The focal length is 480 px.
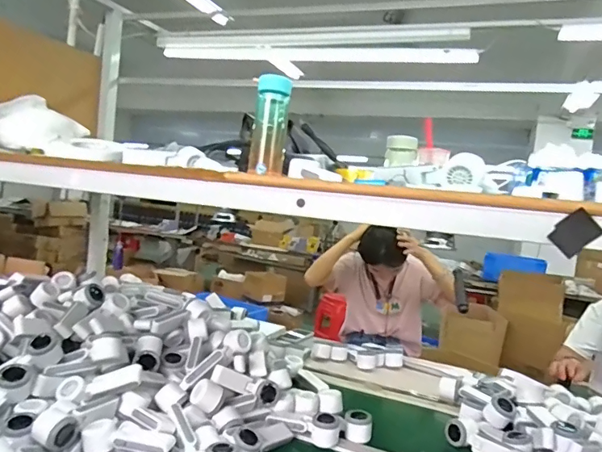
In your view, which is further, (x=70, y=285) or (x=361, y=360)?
(x=361, y=360)

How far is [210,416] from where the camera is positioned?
39.53 inches

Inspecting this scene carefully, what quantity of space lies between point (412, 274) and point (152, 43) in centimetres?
140.7

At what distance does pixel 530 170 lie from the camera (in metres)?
0.82

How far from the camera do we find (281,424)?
3.433 feet

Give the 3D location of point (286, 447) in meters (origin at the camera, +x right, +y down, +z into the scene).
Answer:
(-0.031, 0.483, 1.040)

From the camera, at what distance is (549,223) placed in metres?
0.58

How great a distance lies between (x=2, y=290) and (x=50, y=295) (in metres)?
0.11

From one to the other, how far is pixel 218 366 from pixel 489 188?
676 mm

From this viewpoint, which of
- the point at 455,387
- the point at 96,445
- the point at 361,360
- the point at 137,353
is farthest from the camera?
the point at 361,360

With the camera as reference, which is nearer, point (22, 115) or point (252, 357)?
point (252, 357)

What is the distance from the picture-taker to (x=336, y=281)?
200.0 centimetres

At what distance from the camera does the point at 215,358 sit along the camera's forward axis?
1.06 m

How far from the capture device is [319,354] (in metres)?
1.61

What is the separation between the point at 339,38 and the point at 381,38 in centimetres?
20.6

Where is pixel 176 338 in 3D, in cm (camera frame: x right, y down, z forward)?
(-31.2, 28.2, 119.4)

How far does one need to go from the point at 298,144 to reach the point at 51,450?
85.0cm

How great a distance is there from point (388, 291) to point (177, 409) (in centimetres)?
117.9

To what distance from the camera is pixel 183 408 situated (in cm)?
99.6

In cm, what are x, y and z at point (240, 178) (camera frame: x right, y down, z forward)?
(-9.7, -7.5, 75.8)

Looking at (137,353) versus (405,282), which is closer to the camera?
(137,353)

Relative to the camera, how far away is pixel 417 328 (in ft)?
6.43

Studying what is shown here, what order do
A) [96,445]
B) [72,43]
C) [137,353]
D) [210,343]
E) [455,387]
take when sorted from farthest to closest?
1. [72,43]
2. [455,387]
3. [210,343]
4. [137,353]
5. [96,445]
